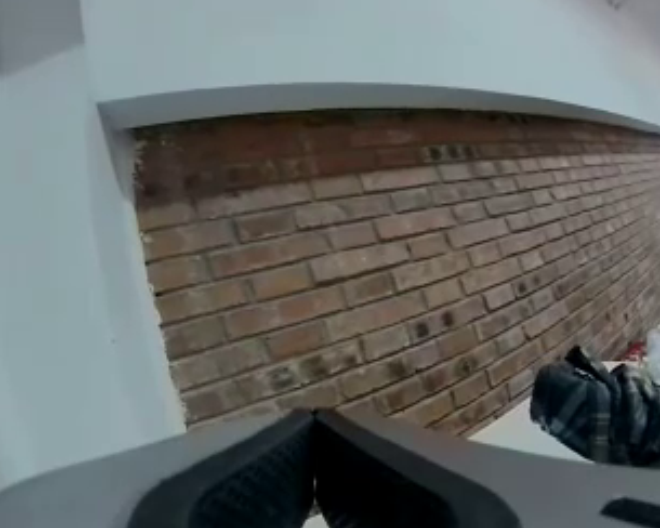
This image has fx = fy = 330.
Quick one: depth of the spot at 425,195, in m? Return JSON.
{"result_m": 0.801}
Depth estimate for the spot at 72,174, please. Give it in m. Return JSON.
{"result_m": 0.344}
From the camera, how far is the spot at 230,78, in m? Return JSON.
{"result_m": 0.508}
